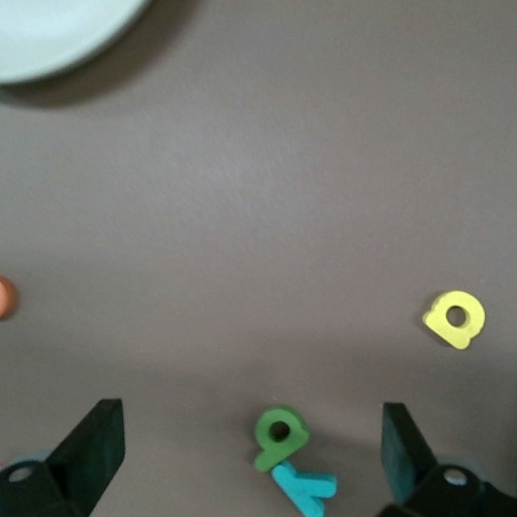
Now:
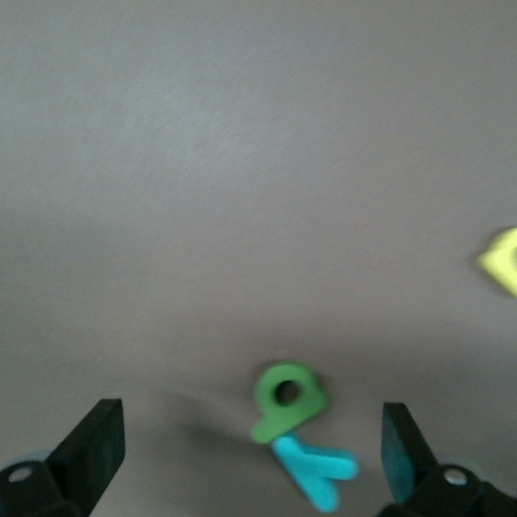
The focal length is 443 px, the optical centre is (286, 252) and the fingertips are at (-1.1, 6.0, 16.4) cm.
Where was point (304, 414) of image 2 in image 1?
[294, 447]
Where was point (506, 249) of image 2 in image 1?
[439, 310]
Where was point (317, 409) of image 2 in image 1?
[304, 442]
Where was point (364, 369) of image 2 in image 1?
[339, 409]
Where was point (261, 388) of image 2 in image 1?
[259, 427]
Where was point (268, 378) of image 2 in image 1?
[264, 419]
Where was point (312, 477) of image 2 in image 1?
[303, 496]
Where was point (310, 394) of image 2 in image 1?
[298, 431]
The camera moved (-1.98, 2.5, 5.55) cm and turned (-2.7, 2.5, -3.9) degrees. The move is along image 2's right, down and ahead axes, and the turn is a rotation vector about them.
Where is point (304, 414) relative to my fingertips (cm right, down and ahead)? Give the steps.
Match in image 1: (294, 447)
Lens distortion: small
Corrected for the turn = (294, 447) rotated by (2.7, -2.5, 3.9) degrees = (262, 422)
Parallax in x = 262 − 304 = -42 px
Pixels from centre = 262 − 286 = -24 px
Depth = (focal length × move right − pixels from centre × move ahead) / parallax = (443 × (-1.98) − (-24) × 5.55) / (-42) = (-877.14 − (-133.2)) / (-42) = -743.94 / (-42) = 17.7 cm
Right of the camera = (x − centre x) × depth / focal length = (304 − 286) × 17.7 / 443 = 0.7 cm
Down from the camera = (y − centre y) × depth / focal length = (414 − 252) × 17.7 / 443 = 6.5 cm
From the fingertips = (right, down, depth) − fingertips = (0.7, 6.5, 17.7) − (-1.1, 6.0, 16.4) = (1.8, 0.5, 1.3) cm
Between the fingers? maybe
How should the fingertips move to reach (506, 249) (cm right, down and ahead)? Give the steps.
Match in image 1: (439, 310)
Lens distortion: small
Corrected for the turn = (439, 310) rotated by (2.7, -2.5, 3.9) degrees = (413, 298)
Parallax in x = 413 − 506 = -93 px
Pixels from centre = 413 − 286 = 127 px
Depth = (focal length × move right − pixels from centre × move ahead) / parallax = (443 × (-1.98) − 127 × 5.55) / (-93) = (-877.14 − 704.85) / (-93) = -1581.99 / (-93) = 17.0 cm
Right of the camera = (x − centre x) × depth / focal length = (506 − 286) × 17.0 / 443 = 8.4 cm
Down from the camera = (y − centre y) × depth / focal length = (249 − 252) × 17.0 / 443 = -0.1 cm
From the fingertips = (right, down, depth) − fingertips = (8.4, -0.1, 17.0) − (-1.1, 6.0, 16.4) = (9.5, -6.1, 0.6) cm
Between the fingers? no
